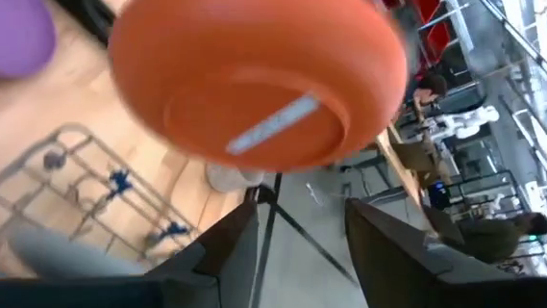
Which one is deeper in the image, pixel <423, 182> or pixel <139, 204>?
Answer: Pixel <423, 182>.
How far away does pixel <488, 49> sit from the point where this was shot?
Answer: Roughly 4.31 meters.
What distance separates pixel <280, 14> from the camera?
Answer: Roughly 0.13 meters.
